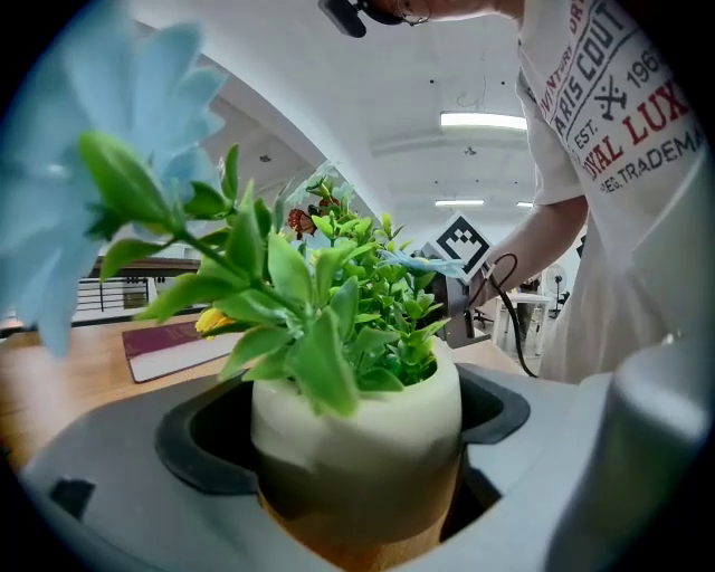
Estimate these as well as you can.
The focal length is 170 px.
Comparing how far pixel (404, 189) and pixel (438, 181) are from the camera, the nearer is pixel (438, 181).
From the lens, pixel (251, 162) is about 2.85 metres away.
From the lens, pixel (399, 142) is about 2.47 metres away.
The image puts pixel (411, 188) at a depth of 3.87 metres.
